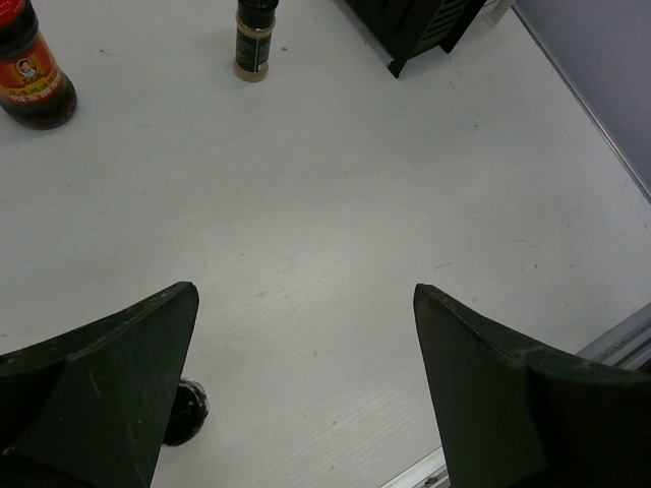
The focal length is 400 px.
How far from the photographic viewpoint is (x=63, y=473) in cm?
7.7

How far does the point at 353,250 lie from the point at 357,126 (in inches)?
6.24

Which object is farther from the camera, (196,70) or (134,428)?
(196,70)

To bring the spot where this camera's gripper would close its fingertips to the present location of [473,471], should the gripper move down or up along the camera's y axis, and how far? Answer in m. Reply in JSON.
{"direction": "down", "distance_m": 0.036}

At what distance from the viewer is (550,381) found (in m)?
0.063

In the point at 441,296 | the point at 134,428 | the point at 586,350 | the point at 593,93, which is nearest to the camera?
the point at 134,428

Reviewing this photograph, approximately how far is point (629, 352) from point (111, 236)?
23.22 inches

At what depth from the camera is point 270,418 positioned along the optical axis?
1.183 ft

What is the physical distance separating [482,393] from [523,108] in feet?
1.884

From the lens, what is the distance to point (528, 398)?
0.069m

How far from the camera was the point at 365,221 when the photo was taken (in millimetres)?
444

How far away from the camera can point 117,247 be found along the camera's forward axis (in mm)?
378

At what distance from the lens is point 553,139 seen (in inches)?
21.49

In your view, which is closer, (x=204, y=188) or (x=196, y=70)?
(x=204, y=188)

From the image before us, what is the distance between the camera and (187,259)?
389 millimetres

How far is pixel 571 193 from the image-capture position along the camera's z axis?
0.522 m

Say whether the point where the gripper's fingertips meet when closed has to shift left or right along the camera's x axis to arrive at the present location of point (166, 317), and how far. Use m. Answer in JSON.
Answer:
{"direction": "left", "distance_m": 0.041}

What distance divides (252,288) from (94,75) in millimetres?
290

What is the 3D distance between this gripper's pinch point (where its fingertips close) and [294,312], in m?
0.251

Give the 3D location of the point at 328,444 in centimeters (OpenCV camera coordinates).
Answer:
(1.0, 18.1, 36.4)

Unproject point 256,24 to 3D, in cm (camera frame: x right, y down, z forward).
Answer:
(-6.0, -22.1, 39.2)

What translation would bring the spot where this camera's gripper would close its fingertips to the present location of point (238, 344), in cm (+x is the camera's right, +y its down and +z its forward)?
(-6.9, 7.4, 22.5)

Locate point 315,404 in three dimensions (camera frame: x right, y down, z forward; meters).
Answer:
(-0.002, 0.146, 0.373)

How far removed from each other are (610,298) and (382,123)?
0.352 m

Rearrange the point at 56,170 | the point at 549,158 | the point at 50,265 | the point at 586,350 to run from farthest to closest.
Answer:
the point at 549,158 → the point at 586,350 → the point at 56,170 → the point at 50,265

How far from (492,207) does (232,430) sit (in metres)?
0.383
